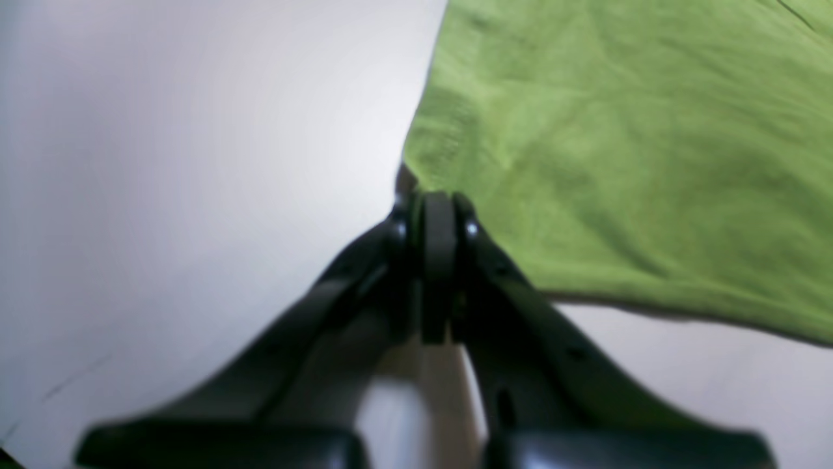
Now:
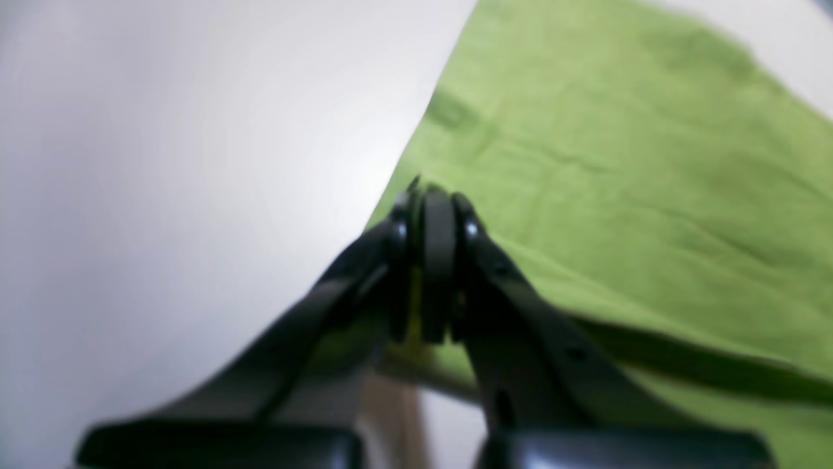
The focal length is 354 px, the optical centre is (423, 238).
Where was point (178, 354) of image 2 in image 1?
[229, 133]
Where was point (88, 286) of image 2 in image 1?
[131, 71]
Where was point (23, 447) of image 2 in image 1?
[72, 209]
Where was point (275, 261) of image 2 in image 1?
[324, 53]
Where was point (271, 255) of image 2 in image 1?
[319, 48]
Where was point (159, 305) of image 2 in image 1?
[205, 89]
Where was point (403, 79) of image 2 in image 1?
out of view
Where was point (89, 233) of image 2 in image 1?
[129, 24]
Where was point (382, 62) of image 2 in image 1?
out of view
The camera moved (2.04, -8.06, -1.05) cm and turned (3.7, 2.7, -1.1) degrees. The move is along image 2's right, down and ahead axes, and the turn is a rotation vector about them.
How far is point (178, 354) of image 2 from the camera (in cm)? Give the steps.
Match in image 1: (229, 133)
Lens distortion: small
Without the rotation = (229, 133) rotated by (-3.7, -2.7, 1.1) degrees = (212, 151)
Parallax in y = 151 − 354 = -203 px
Pixels from centre = 151 − 238 = -87 px
Depth = (focal length × move down − pixels from centre × move ahead) ÷ parallax = (354 × (-8.06) − (-87) × (-1.05)) ÷ (-203) = (-2853.24 − 91.35) ÷ (-203) = -2944.59 ÷ (-203) = 14.5 cm
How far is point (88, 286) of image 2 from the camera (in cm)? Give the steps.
Match in image 1: (131, 71)
Lens distortion: small
Without the rotation = (131, 71) rotated by (-3.7, -2.7, 1.1) degrees = (114, 86)
Parallax in y = 86 − 286 = -200 px
Pixels from centre = 86 − 238 = -152 px
Depth = (focal length × move down − pixels from centre × move ahead) ÷ parallax = (354 × (-8.06) − (-152) × (-1.05)) ÷ (-200) = (-2853.24 − 159.6) ÷ (-200) = -3012.84 ÷ (-200) = 15.1 cm
